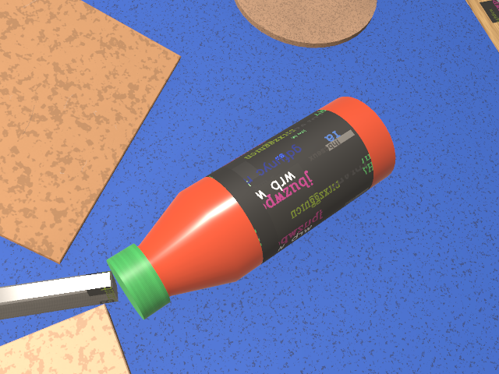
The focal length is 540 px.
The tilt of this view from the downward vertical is 27°.
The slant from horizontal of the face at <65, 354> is 0°.
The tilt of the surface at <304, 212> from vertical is 38°.
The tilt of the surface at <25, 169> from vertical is 77°.
